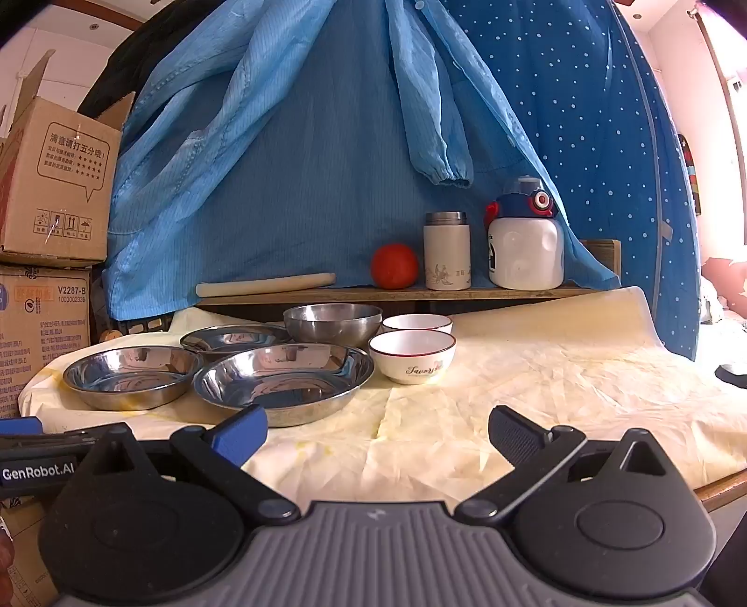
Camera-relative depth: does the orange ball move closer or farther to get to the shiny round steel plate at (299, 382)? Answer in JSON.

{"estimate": "closer"}

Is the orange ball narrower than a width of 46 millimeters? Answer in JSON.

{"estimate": false}

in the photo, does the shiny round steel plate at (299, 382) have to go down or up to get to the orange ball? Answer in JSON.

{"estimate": "up"}

